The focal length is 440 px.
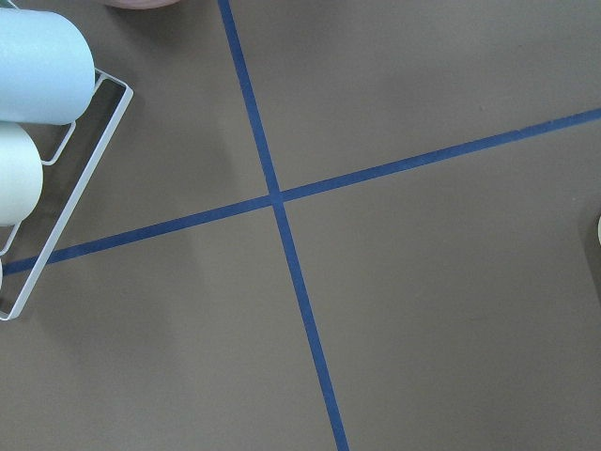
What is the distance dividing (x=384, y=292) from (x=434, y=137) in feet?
0.494

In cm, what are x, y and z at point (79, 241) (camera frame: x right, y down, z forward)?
(-19.7, 1.1, 38.8)

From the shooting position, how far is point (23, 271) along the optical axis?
384mm

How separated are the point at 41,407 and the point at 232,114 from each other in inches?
12.18

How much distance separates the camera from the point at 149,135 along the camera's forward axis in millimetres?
394

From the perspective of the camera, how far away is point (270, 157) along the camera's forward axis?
0.398m

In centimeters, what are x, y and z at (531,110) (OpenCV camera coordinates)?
(21.6, -11.1, 41.0)

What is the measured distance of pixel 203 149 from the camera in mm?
396

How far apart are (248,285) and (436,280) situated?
0.562ft

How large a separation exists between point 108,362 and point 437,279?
0.303 meters

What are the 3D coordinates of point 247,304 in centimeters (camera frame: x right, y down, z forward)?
(-4.8, 6.9, 39.2)

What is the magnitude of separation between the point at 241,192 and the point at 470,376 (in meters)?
0.268

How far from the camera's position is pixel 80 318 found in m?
0.386

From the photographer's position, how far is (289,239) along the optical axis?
39.6 cm

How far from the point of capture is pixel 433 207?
15.86 inches

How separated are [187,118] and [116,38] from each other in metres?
0.097

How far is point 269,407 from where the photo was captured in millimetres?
390

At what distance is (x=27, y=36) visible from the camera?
0.879ft
